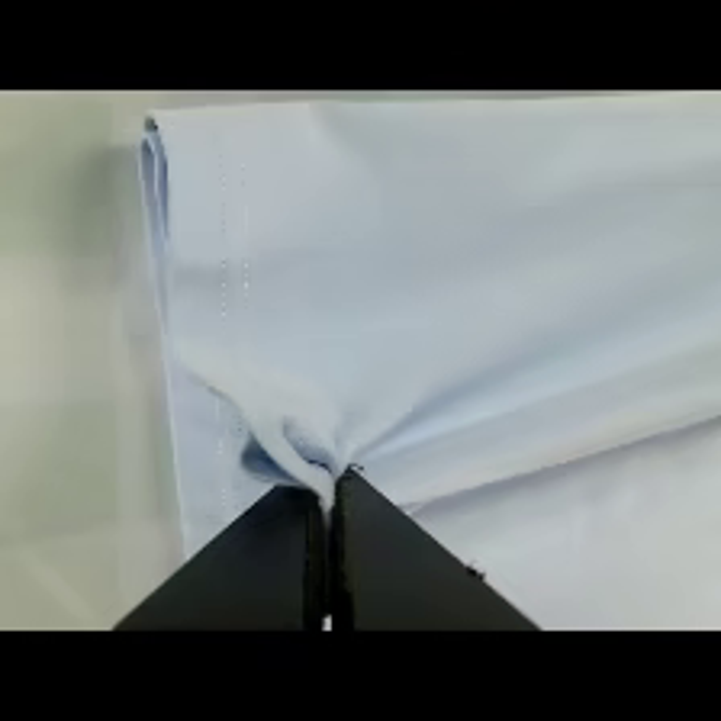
Q: Tell me the distance from the camera to the surface at 156,378. Give it in mm. Format: JSON
A: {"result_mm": 222}
Q: Checking: how far is the surface at 30,571 from my camera right now? Give it in mm. Format: JSON
A: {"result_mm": 221}
Q: Roughly how far is the surface at 111,201 from the surface at 94,516 in the actual scene? Give it in mm. Format: JSON
A: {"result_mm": 90}
Q: does the surface at 159,246 exceed 130 mm in distance from the camera
Format: JSON
A: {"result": true}
Q: How far does the surface at 107,168 lie from the point of view of this shot? Give it in mm. Format: JSON
A: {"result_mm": 205}
Q: How far away does the surface at 94,516 sit from the point where this was shot? Give it in mm. Format: JSON
A: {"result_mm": 224}
Q: Tell me if the surface at 20,281 is nearer to the camera than 100 mm. Format: JSON
A: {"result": false}
Q: Give the depth of the surface at 111,201 relative to the camera. Give it in mm. Format: JSON
A: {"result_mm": 207}
